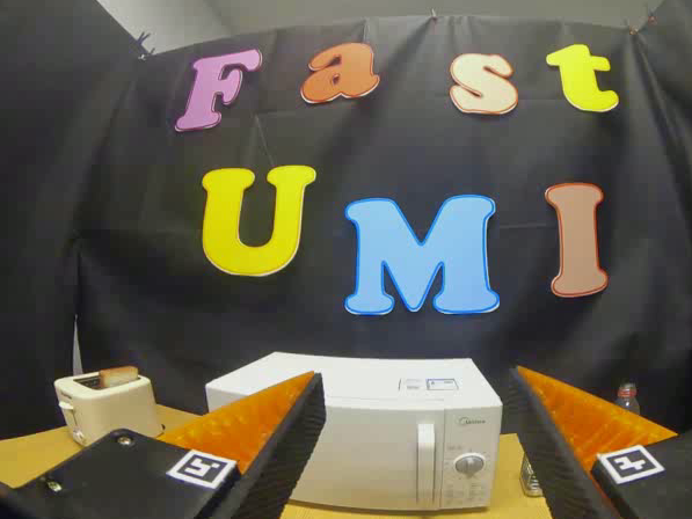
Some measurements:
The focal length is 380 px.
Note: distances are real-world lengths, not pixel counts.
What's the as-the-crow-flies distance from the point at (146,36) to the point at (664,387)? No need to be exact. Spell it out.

two thousand one hundred sixty-three millimetres

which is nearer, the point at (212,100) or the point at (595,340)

the point at (595,340)

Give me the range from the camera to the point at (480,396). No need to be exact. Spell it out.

four hundred thirty-five millimetres

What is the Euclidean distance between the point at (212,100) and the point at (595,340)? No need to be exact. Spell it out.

one thousand two hundred seventy-six millimetres

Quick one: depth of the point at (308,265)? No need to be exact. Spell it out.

eight hundred ninety-nine millimetres

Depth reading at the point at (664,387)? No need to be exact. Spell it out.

six hundred seven millimetres

